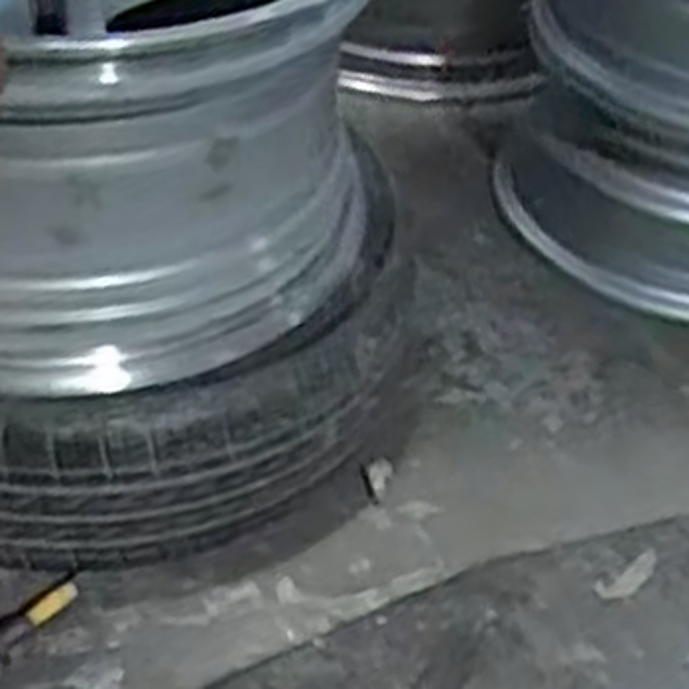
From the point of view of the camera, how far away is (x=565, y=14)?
1.26m

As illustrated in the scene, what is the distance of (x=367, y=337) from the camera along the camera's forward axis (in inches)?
38.20

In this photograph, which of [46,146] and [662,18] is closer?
[46,146]

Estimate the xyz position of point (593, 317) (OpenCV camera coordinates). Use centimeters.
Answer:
(20.9, -2.3, 120.6)

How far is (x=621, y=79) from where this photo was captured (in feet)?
3.84

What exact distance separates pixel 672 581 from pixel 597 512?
0.07 meters

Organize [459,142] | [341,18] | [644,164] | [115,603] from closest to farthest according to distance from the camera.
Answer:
[341,18] → [115,603] → [644,164] → [459,142]

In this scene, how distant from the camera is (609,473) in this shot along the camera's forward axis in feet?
3.53

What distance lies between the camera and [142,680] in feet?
2.90

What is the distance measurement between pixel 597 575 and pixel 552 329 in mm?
263

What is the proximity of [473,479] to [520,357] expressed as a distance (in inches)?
6.03

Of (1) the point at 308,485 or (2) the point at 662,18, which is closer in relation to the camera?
(1) the point at 308,485

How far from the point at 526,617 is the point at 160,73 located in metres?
0.45

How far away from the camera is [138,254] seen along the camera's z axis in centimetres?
84.3

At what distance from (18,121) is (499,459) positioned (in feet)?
1.60

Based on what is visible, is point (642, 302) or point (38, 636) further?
point (642, 302)

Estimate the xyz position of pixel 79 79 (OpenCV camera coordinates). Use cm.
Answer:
(-14.1, -14.2, 72.9)

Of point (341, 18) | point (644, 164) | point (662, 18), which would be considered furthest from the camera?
point (644, 164)

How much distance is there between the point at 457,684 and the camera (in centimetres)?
90.6

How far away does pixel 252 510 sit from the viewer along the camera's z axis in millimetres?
939

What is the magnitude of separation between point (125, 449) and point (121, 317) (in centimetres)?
8.3

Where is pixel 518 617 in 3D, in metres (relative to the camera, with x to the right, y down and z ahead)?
(0.115, 0.183, 0.960)

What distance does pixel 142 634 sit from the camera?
0.91 m
